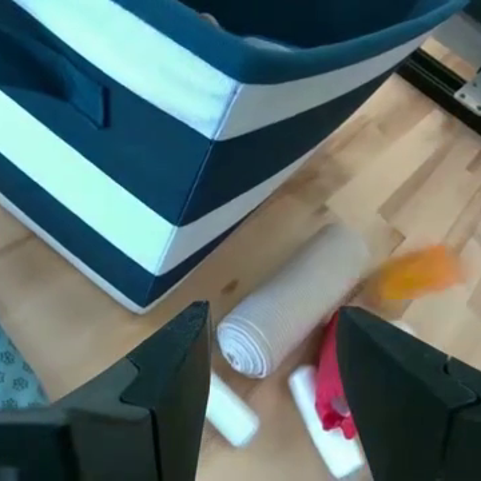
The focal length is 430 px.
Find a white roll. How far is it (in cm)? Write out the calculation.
Pixel: (291, 310)
Opposite edges: (273, 278), (317, 322)
Size in the image = sqrt((317 - 273)^2 + (322 - 278)^2) = 62 px
Actual size: about 5.0 cm
Depth = focal length * actual size / size in the image = 430 * 5.0 / 62 = 34.7 cm
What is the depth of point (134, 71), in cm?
14.4
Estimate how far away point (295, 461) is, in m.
0.313
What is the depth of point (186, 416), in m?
0.073
